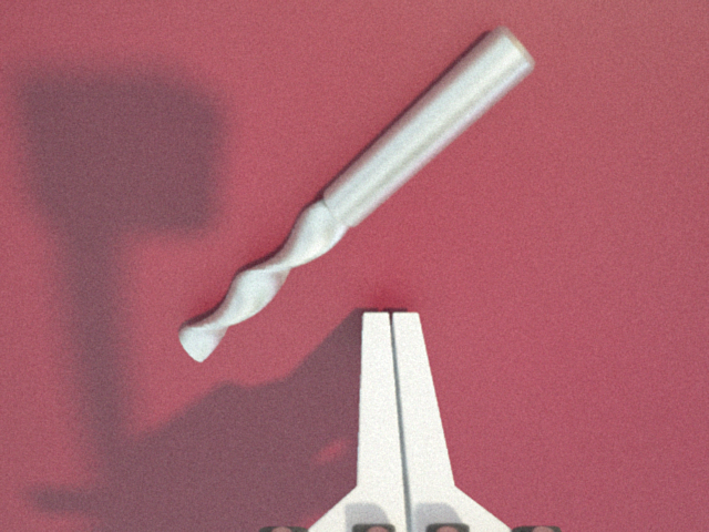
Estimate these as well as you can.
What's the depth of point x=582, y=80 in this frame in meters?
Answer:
0.096
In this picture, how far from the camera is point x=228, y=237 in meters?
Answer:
0.117
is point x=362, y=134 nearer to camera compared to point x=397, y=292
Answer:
yes
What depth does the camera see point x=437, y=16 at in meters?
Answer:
0.089
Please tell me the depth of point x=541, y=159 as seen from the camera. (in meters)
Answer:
0.106
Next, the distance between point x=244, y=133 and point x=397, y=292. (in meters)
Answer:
0.052
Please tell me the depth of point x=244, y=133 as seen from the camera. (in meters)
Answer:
0.102
